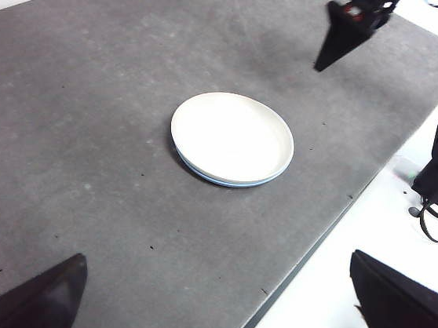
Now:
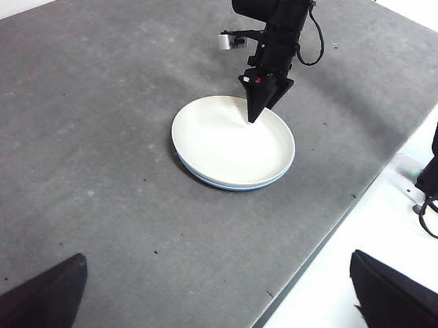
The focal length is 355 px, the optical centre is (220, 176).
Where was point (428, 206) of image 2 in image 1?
[426, 210]
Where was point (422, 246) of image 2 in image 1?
[417, 247]
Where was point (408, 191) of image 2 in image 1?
[405, 193]
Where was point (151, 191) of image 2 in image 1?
[148, 186]
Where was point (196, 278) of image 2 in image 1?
[191, 275]
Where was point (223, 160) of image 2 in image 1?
[221, 157]
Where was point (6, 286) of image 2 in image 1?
[0, 278]
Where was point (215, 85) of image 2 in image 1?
[215, 81]
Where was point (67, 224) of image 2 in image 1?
[63, 217]
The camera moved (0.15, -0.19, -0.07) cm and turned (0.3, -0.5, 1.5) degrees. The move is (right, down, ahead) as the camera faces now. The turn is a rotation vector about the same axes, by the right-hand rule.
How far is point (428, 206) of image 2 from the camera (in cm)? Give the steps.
Match in image 1: (426, 210)
Lens distortion: small
Corrected for the turn = (426, 210) rotated by (-0.3, 0.5, -1.5) degrees = (431, 207)
Shift in x = 431 - 428 = 3 px, too small to triangulate
Estimated depth ~ 56.6 cm
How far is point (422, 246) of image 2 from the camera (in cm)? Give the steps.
Match in image 1: (417, 247)
Lens distortion: small
Corrected for the turn = (417, 247) rotated by (-0.3, 0.5, -1.5) degrees = (423, 244)
Shift in y = 244 - 246 = -2 px, too small to triangulate
Estimated depth ~ 52.3 cm
